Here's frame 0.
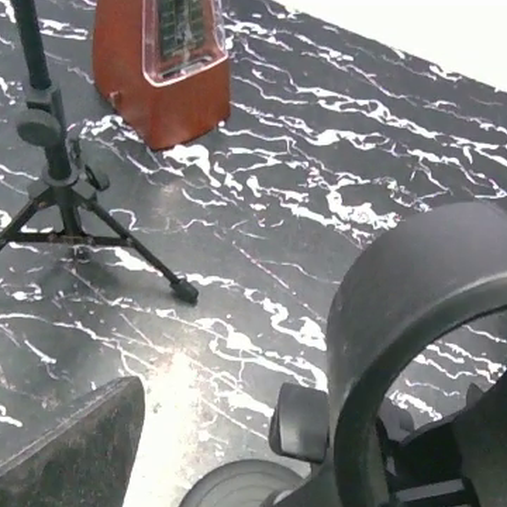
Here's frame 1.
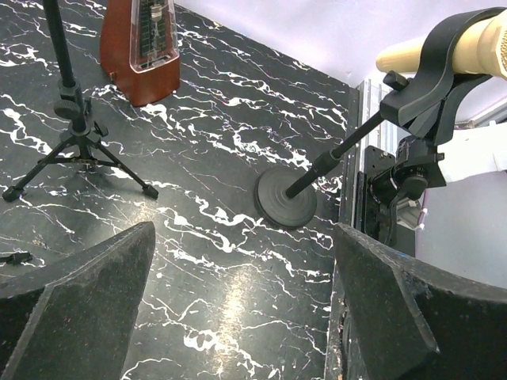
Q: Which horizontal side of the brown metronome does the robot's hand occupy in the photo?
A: Right
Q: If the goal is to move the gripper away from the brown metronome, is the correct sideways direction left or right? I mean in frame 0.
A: Right
